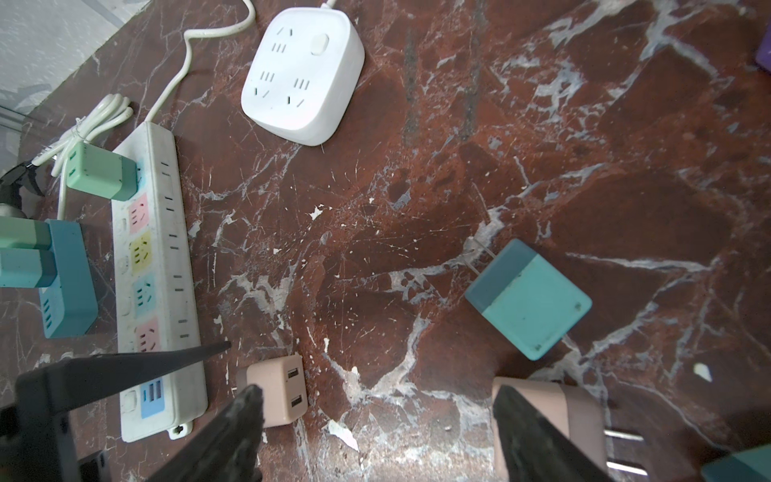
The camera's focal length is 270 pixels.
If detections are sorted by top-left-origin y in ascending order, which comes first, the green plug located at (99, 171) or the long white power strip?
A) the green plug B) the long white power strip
A)
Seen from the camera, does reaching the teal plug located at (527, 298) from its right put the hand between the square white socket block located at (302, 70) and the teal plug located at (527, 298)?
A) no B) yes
A)
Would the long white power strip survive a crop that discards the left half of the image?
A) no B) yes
A)
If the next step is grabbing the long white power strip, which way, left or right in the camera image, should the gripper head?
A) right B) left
B)
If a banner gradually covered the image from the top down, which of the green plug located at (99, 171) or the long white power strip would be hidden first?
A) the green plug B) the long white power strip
A)
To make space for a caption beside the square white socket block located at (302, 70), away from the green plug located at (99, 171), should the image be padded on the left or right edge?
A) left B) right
B)
